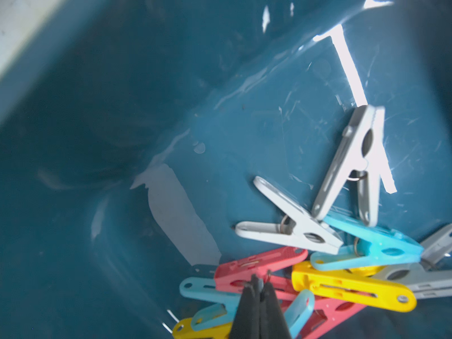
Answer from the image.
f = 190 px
lens-to-teal clothespin near (198, 288) distance: 0.12 meters.
camera depth of the yellow clothespin near (339, 284): 0.10 meters.
